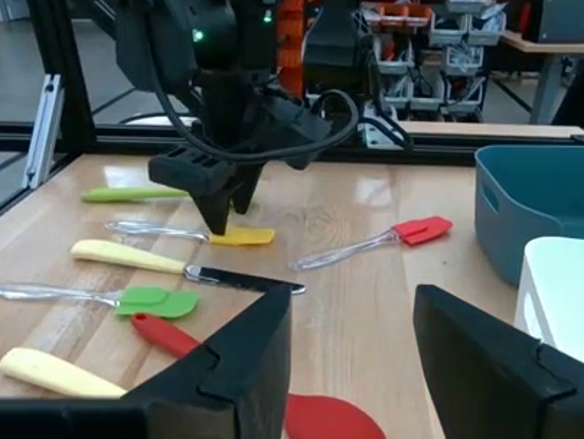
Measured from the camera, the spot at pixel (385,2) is 194.8 centimetres away.
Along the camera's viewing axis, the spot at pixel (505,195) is 36.0 centimetres out.
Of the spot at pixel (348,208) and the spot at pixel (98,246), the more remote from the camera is the spot at pixel (348,208).
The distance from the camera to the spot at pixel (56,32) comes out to 58.9 centimetres.
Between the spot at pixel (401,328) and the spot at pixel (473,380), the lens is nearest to the spot at pixel (473,380).
